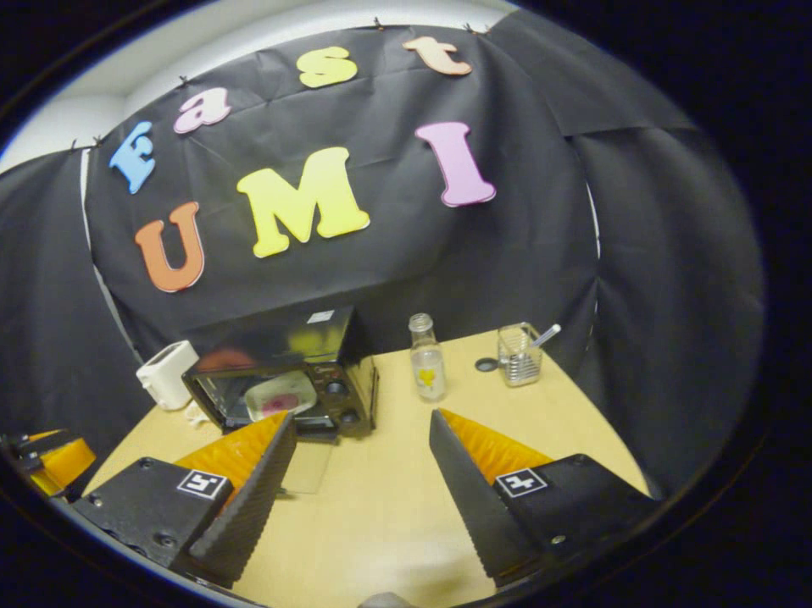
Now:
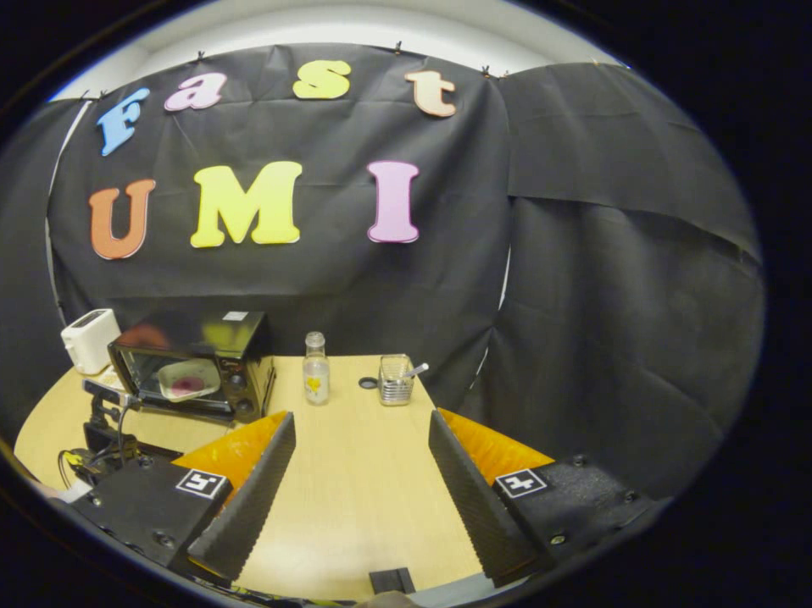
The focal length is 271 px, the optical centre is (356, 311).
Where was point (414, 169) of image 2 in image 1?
[463, 126]
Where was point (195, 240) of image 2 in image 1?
[259, 251]
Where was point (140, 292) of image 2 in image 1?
[215, 318]
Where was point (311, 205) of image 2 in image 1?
[371, 185]
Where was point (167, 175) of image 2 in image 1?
[207, 194]
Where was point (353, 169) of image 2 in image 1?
[401, 140]
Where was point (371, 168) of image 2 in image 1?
[420, 133]
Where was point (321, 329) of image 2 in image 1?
[424, 311]
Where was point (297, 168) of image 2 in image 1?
[342, 151]
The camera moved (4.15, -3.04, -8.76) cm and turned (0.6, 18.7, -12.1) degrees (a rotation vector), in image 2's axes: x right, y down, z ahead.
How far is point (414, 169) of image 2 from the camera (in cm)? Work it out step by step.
Match in image 1: (463, 126)
Lens distortion: too large to triangulate
Estimated depth: about 73.5 cm
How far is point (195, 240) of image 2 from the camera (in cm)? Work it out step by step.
Match in image 1: (259, 251)
Lens distortion: too large to triangulate
Estimated depth: about 71.4 cm
